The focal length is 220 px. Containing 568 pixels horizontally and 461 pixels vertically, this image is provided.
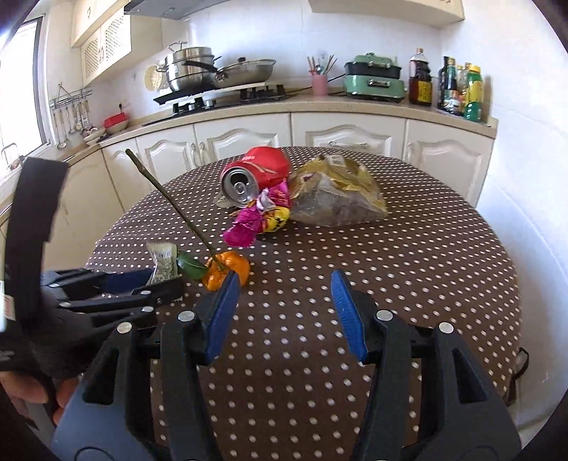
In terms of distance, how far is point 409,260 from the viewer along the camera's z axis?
18.0 cm

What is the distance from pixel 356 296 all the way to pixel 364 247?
0.395 feet

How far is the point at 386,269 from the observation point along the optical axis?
17.6 cm

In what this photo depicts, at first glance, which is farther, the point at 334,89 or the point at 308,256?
the point at 334,89

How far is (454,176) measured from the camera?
0.649 m

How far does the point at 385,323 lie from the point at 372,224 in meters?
0.177

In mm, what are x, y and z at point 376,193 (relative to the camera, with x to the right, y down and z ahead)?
(101, -28, 229)

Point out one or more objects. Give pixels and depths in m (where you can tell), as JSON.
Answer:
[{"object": "peeled-open orange mandarin skin", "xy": [221, 274]}, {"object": "clear plastic bag", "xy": [337, 198]}, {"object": "long thin stalk", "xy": [174, 204]}, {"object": "magenta wrapper", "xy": [248, 225], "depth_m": 0.188}]

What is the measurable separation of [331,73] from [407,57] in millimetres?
461

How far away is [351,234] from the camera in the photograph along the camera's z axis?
220 mm

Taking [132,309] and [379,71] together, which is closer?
[132,309]

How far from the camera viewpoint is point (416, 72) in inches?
26.86

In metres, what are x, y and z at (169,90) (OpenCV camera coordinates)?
(-0.838, -0.929, 1.225)

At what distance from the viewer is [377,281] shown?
0.167m

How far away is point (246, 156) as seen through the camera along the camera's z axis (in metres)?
0.302

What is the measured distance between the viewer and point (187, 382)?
0.043m

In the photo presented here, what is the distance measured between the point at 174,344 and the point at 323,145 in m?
0.756

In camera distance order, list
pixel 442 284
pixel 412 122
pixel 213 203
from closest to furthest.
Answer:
pixel 442 284, pixel 213 203, pixel 412 122
